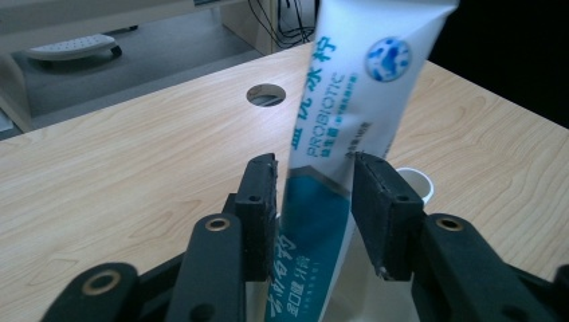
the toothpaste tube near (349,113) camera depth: 9.1 cm
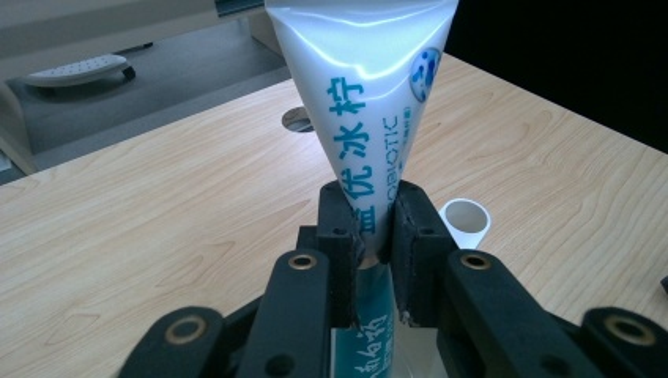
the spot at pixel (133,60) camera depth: 181.8 cm
